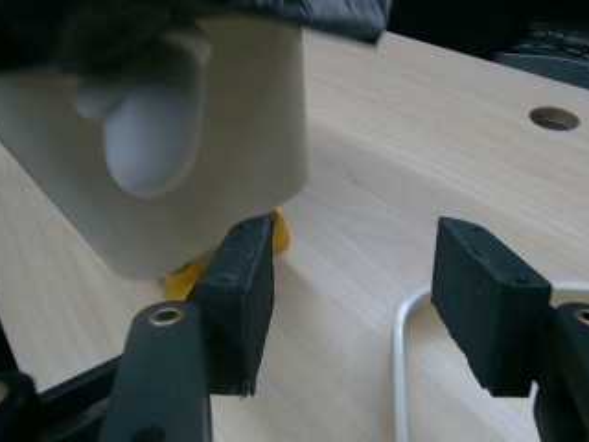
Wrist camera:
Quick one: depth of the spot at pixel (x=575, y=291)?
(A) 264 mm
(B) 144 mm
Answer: (A)
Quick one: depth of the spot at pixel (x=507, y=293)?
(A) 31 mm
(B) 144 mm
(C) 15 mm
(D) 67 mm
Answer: (D)
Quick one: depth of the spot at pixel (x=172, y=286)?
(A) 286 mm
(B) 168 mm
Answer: (A)
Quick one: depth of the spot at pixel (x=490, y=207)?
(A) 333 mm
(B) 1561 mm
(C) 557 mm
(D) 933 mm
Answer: (A)
